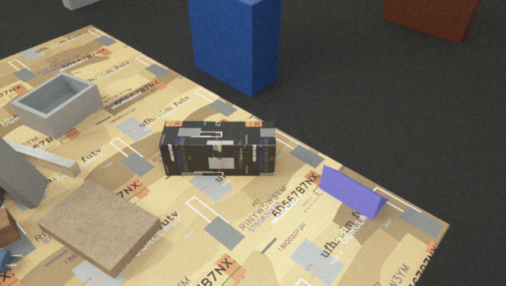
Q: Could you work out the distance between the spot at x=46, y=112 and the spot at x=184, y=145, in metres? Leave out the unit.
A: 0.313
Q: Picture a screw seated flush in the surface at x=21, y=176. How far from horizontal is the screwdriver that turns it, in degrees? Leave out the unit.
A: 18
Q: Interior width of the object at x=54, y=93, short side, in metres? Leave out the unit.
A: 0.071
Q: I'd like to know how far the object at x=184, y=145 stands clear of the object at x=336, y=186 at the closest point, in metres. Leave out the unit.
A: 0.070
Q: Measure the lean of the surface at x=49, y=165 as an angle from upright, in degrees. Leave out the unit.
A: 0
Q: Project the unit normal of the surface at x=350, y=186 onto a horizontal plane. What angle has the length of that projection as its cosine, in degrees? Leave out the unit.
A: 0
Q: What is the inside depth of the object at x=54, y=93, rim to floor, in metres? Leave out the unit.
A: 0.040
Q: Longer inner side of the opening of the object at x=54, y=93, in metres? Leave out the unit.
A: 0.094
